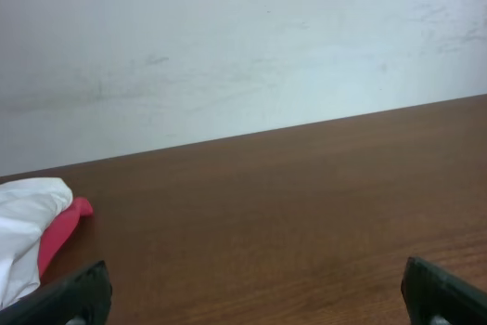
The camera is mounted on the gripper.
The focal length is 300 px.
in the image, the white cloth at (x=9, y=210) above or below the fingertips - above
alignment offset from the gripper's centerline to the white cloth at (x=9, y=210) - left 26.3cm; down 10.7cm
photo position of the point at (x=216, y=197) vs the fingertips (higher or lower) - higher
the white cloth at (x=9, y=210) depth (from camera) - 31.5cm
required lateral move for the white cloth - left
